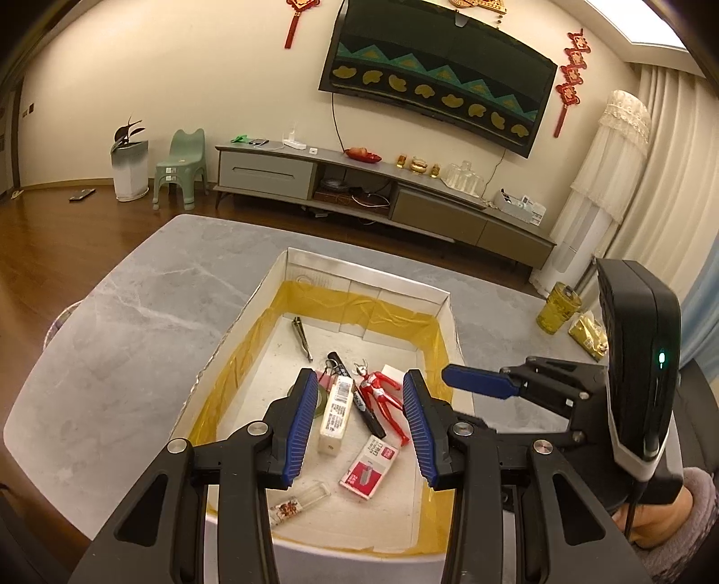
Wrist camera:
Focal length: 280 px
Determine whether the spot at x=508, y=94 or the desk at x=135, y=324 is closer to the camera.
The desk at x=135, y=324.

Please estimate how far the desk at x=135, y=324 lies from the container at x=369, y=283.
About 36.5 centimeters.

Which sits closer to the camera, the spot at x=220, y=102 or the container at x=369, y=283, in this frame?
The container at x=369, y=283.

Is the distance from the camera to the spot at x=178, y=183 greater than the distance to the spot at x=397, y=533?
Yes.

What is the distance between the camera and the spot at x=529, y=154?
About 148.3 centimeters.

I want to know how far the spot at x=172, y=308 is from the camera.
About 36.8 centimeters.

